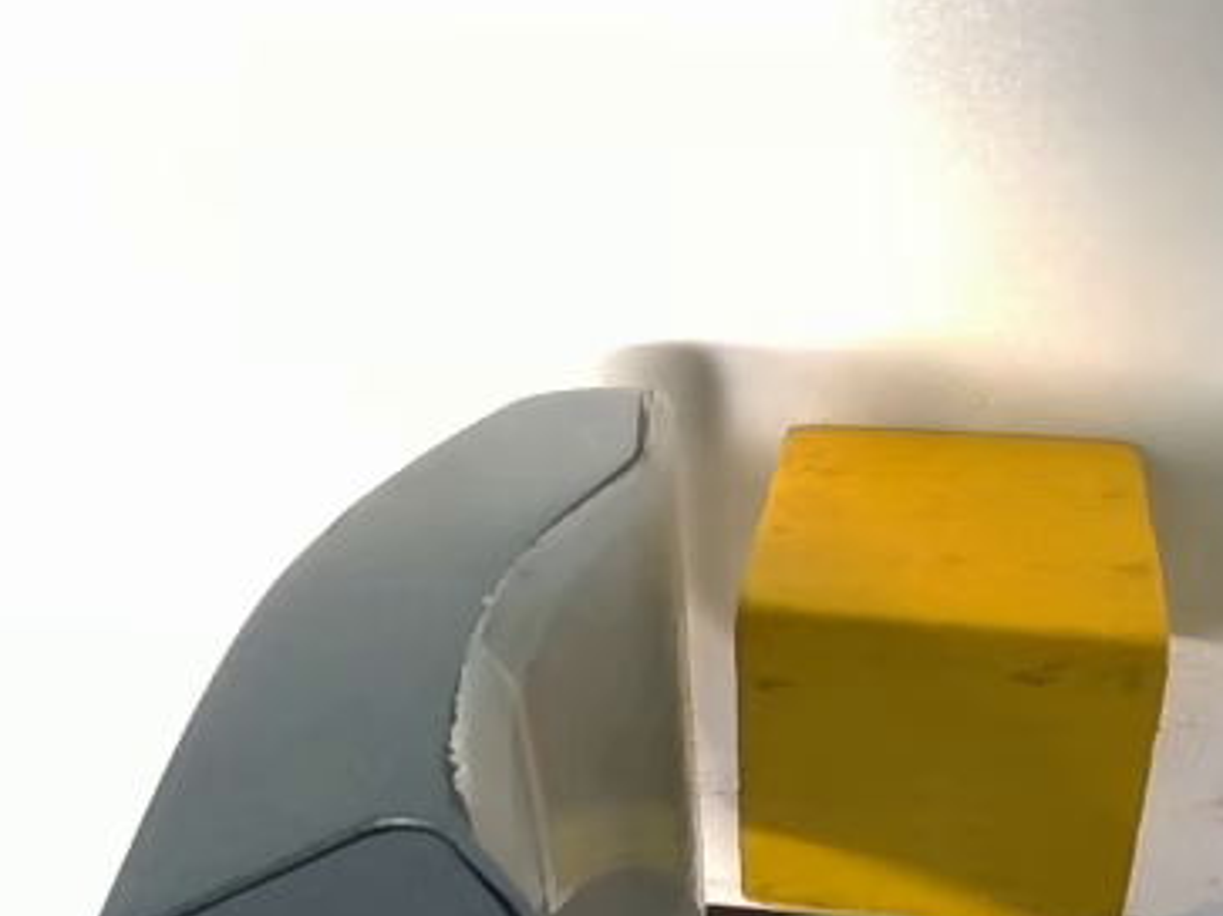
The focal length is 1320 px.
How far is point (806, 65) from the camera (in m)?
0.139
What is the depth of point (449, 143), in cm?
15.2
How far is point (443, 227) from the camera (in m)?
0.157
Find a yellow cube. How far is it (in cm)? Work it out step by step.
Position in the image: (951, 607)
Edge pixels: (739, 667), (1159, 692)
Size in the image = sqrt((1159 - 739)^2 + (692 - 667)^2) = 421 px
True size: about 3.8 cm
Distance = focal length * true size / size in the image = 1320 * 3.8 / 421 = 11.9 cm
